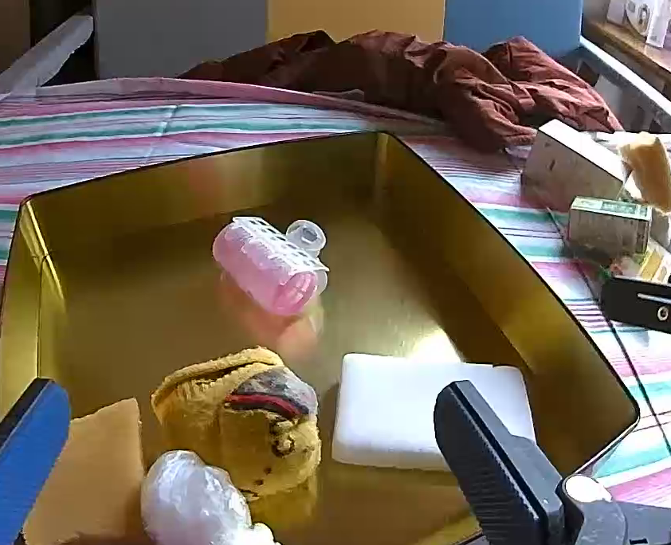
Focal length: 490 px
The surface at [492, 219] is at a depth of 38.6 centimeters.
Measured in 3D, the distance from the tan sponge at [94, 473] to the gold tin at [465, 265] is 25.0 centimeters.
The distance separating the white sponge at [421, 409] and the pink hair roller at [271, 266] is roughly 11.5 centimeters.
The Euclidean distance from the yellow knit toy at [245, 429] to the surface at [135, 441] measures 5.1 centimeters.
